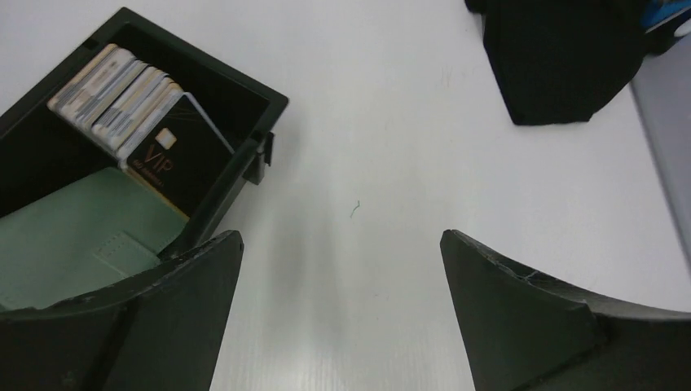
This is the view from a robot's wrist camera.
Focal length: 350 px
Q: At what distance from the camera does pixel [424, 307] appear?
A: 0.283 m
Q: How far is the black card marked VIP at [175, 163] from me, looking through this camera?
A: 0.214 m
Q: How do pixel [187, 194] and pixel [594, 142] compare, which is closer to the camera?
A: Pixel [187, 194]
